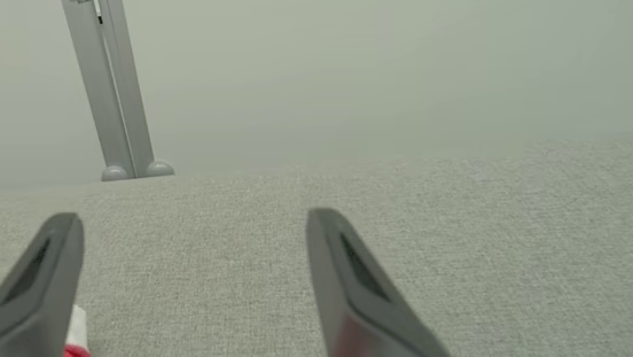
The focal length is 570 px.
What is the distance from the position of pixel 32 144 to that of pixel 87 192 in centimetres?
38.1

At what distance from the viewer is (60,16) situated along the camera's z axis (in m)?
0.663

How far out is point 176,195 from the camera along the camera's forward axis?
0.415 meters

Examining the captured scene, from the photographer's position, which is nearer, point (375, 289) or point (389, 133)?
point (375, 289)

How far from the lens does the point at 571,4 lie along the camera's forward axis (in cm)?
72.5

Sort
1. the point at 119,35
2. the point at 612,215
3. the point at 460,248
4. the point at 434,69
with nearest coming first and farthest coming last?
the point at 460,248, the point at 612,215, the point at 119,35, the point at 434,69

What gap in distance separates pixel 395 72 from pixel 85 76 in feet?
1.298

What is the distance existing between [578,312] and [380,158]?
7.57 inches

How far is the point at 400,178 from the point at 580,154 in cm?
12.8

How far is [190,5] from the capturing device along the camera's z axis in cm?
67.5

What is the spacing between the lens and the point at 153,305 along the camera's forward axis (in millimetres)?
296

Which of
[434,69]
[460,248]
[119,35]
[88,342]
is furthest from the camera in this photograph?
[434,69]

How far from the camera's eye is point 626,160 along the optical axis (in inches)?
17.24

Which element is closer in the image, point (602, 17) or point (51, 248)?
point (51, 248)

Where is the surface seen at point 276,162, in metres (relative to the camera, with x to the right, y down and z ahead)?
(-0.055, -0.022, 0.782)

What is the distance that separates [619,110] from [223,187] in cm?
57.3

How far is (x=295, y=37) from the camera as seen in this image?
0.707 meters

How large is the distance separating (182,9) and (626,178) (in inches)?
19.20

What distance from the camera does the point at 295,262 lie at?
32.9 centimetres

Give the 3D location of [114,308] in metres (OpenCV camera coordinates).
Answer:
(-0.109, 0.072, 0.294)

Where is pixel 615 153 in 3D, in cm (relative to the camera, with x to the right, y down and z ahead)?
(20.2, -1.7, 44.9)

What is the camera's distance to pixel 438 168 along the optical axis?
17.27 inches

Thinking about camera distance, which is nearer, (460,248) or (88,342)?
(88,342)
